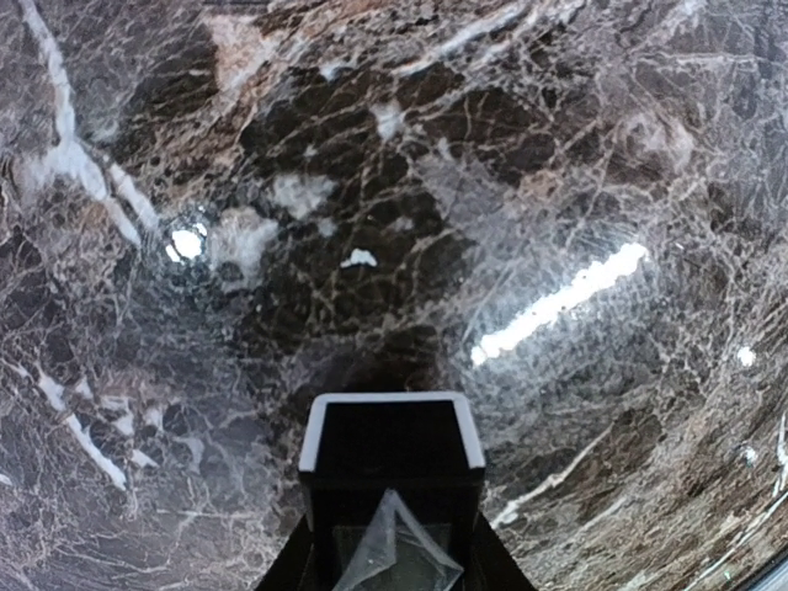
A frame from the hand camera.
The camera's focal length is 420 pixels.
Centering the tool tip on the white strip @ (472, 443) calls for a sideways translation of 1.2 centimeters to the right.
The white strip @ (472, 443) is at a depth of 6.7 centimeters.
